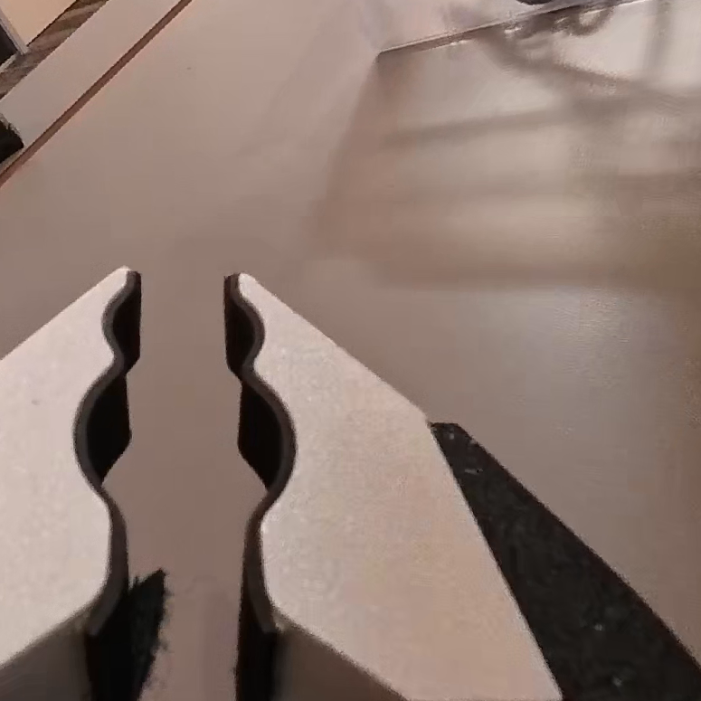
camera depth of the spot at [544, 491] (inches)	7
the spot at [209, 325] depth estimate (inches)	10
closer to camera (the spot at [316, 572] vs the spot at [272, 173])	spot at [316, 572]
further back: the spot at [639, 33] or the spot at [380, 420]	spot at [639, 33]
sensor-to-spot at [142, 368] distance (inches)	10
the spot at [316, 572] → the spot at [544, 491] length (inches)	4
